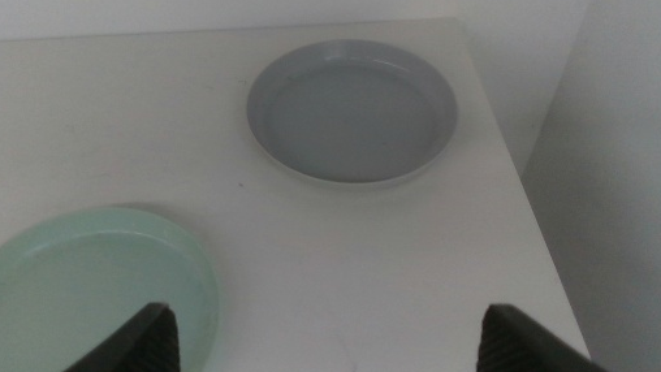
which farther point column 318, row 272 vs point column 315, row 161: Point column 315, row 161
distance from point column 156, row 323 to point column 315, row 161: 404 mm
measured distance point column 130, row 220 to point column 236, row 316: 120 mm
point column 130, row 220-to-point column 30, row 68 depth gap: 97 mm
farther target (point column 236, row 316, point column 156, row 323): Point column 236, row 316
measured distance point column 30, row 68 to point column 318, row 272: 350 mm
